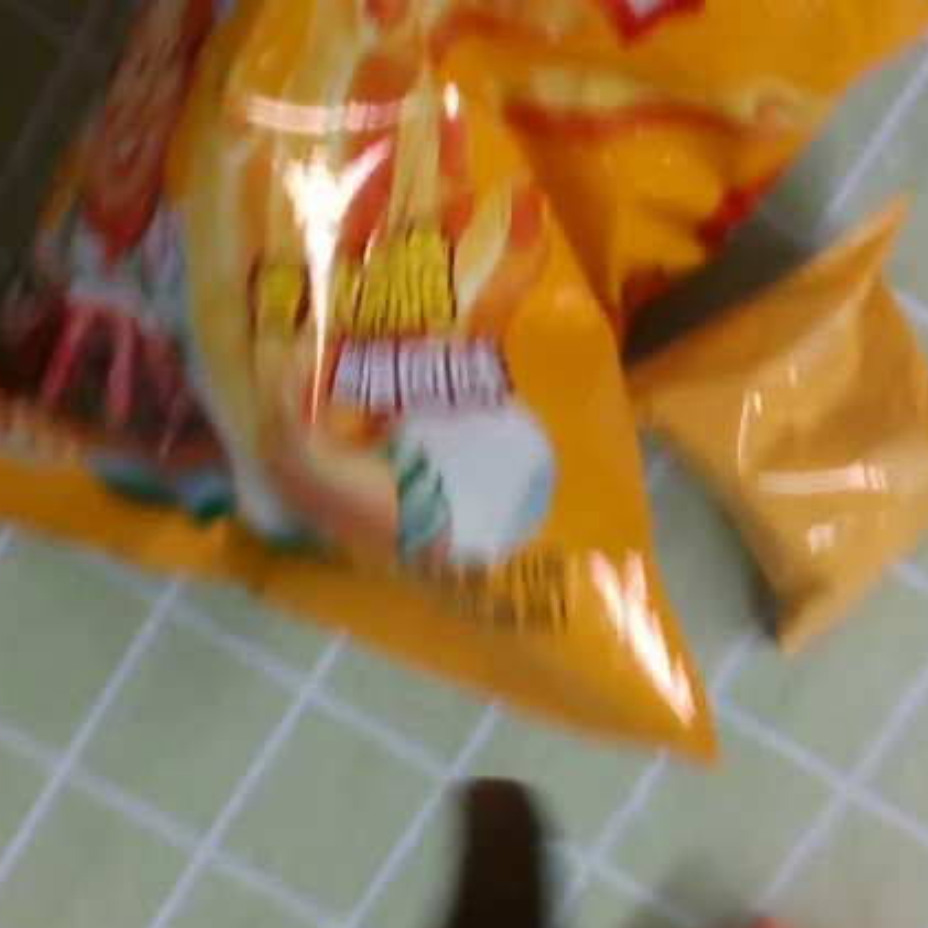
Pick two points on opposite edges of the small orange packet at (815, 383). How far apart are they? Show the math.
Actual span ≈ 6.0 cm
Edges: (761, 293), (914, 544)
Span in pixels = √((914 - 761)² + (544 - 293)²) = 294 px
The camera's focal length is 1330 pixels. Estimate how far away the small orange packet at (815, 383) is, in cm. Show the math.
Distance from the camera = focal length · actual span / span in pixels = 1330 · 6.0 / 294 = 27.1 cm
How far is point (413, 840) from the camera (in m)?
0.316
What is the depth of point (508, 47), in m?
0.220
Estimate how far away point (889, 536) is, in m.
0.268
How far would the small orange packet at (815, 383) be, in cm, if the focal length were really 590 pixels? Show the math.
Distance from the camera = focal length · actual span / span in pixels = 590 · 6.0 / 294 = 12.0 cm
